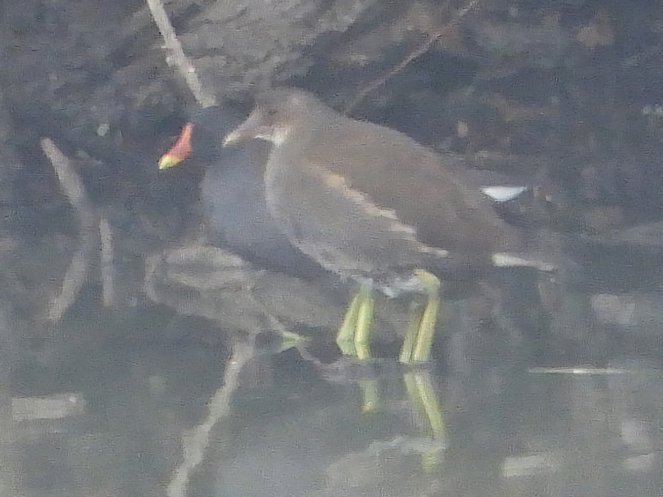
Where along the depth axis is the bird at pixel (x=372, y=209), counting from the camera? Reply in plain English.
I'd say 93.3 cm.
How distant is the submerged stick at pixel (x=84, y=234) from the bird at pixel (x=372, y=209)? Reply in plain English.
About 24.0 cm.
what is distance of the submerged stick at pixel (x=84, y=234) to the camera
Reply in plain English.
96.5 cm.
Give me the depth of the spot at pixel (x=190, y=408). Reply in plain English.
About 91.7 cm.
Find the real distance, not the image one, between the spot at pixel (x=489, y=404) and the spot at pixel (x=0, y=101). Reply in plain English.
It comes to 46.7 cm.
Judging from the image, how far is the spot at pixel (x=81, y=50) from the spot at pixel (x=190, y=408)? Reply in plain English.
Around 30.3 cm.
